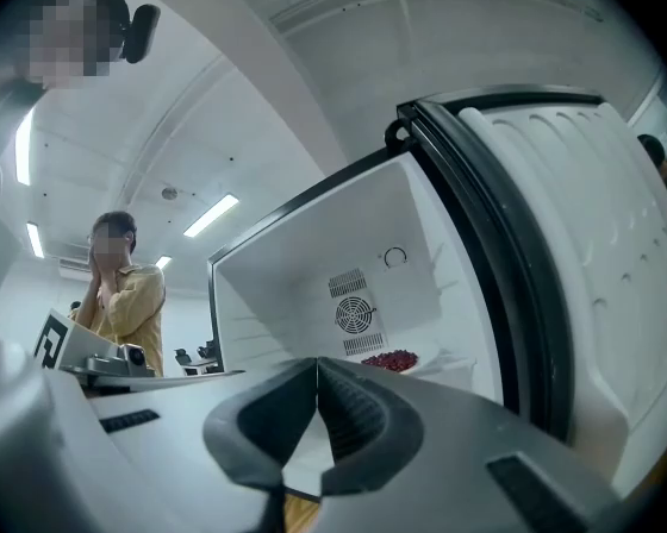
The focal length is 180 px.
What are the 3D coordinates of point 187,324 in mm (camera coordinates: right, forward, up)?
(-4046, 3958, -1603)

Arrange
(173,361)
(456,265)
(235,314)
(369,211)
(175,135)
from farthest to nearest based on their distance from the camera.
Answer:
(173,361), (175,135), (235,314), (369,211), (456,265)

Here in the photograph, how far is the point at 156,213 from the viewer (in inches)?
91.84

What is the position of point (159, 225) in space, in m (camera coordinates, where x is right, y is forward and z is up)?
(-3.393, 2.582, 0.849)

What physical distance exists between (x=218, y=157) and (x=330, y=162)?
1994 millimetres

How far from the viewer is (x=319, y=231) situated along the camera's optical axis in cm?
28.2

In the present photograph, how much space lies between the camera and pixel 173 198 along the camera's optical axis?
5.392 feet

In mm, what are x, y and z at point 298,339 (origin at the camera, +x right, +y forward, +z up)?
(-86, 424, -184)

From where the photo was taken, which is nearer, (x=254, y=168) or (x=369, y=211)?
(x=369, y=211)

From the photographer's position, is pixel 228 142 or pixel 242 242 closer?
pixel 242 242

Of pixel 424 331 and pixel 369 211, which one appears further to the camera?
pixel 424 331

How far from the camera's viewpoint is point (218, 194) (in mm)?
2673

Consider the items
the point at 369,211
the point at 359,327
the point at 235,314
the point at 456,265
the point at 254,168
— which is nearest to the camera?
the point at 456,265

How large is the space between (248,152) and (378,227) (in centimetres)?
282.3

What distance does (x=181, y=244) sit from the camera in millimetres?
3338

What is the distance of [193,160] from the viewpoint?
191.7 centimetres

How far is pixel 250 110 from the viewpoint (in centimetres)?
168.4

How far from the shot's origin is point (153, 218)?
2377mm

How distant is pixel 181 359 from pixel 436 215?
19.214 ft

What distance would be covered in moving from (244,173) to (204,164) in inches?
25.36

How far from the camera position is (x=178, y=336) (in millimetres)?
3650

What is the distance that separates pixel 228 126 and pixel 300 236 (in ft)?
8.59

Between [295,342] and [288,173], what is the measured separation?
120.84 inches
